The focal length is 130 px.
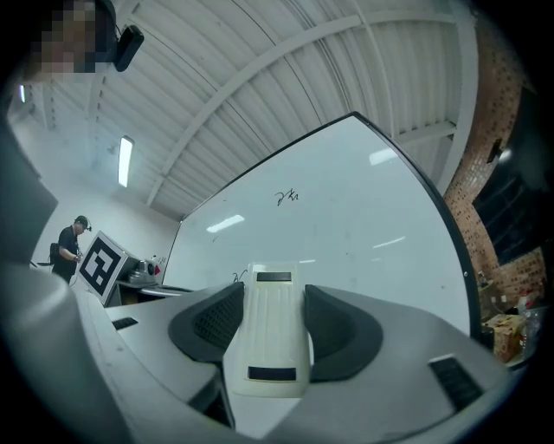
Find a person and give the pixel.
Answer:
(67, 247)

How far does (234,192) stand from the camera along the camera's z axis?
0.502m

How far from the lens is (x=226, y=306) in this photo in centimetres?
7.2

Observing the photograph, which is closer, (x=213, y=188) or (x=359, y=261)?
(x=359, y=261)

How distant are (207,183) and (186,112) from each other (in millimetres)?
1176

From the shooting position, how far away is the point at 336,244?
0.198m

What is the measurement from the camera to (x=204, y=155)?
1.589m

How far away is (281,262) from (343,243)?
11.6cm

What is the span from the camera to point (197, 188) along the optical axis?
2.139 m

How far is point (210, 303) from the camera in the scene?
6.3 centimetres

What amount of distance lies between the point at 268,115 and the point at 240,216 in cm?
139.2

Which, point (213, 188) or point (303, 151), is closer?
point (303, 151)

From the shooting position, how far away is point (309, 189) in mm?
283

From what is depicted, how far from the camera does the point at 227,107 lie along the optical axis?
108.3 cm

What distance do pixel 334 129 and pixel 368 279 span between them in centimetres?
39.7

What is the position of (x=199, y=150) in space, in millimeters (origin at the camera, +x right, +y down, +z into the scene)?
(-1065, -971, 1512)

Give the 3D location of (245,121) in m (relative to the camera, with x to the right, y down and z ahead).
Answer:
(-0.359, -1.121, 1.247)

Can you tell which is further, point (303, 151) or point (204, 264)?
point (204, 264)
